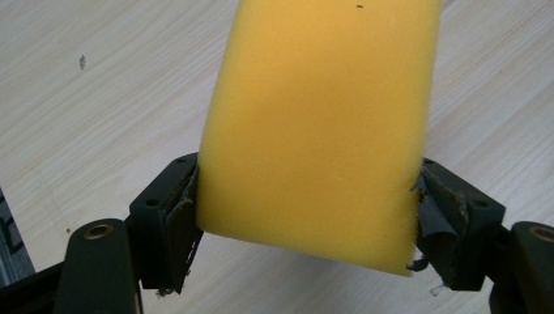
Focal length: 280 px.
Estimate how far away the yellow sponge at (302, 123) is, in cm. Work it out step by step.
Real span ≈ 6.6 cm
Edges: (210, 114), (423, 137)
Span in pixels = sqrt((423 - 210)^2 + (137 - 114)^2) = 214 px
Depth = focal length * real span / span in pixels = 280 * 6.6 / 214 = 8.6 cm
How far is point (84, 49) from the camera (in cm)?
26.3
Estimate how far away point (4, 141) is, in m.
0.247
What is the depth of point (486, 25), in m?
0.211
